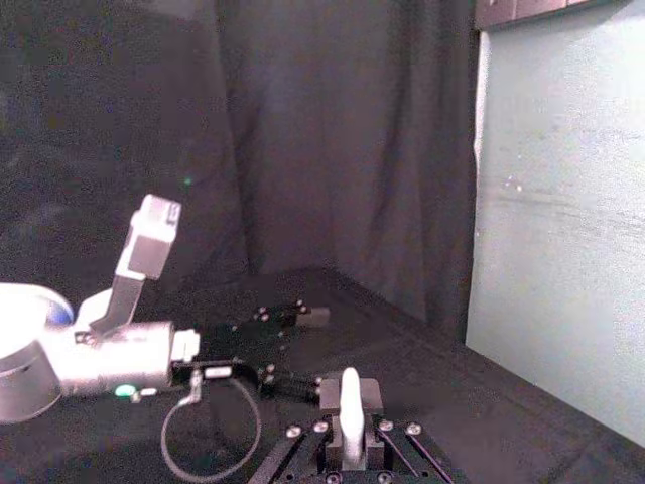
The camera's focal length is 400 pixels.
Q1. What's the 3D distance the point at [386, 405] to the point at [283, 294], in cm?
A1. Just about 35.7 cm.

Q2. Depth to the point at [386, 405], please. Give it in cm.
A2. It's about 45.8 cm away.

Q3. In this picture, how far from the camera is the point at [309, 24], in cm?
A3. About 72.8 cm from the camera.

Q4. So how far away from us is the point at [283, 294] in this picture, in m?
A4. Depth: 0.770 m.

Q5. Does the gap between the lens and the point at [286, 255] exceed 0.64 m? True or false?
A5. true

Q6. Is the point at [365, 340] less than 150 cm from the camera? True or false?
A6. true

